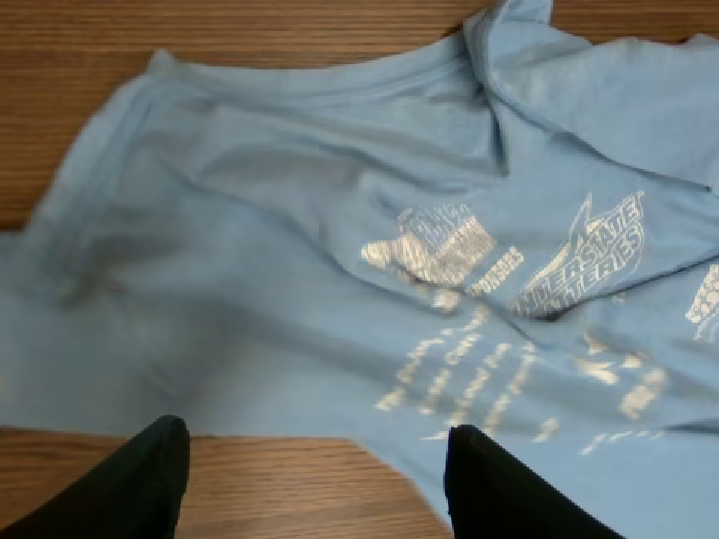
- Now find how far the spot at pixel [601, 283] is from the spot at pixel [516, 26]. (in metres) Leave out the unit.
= 0.174
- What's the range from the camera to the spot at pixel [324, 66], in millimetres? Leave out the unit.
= 277
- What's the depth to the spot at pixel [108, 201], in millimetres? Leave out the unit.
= 260
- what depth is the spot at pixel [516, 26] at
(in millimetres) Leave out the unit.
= 299
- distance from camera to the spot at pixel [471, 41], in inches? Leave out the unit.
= 11.6
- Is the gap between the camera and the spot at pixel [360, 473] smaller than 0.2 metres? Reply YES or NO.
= NO.
